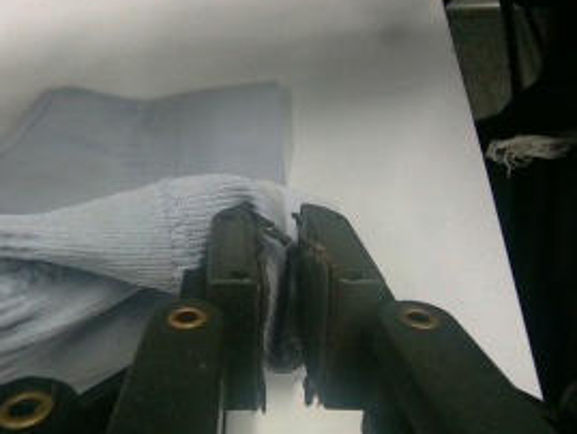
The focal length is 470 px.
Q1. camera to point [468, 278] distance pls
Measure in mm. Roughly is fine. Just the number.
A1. 221

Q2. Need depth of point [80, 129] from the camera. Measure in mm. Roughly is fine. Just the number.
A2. 251

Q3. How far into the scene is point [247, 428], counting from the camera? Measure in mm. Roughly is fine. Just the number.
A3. 191

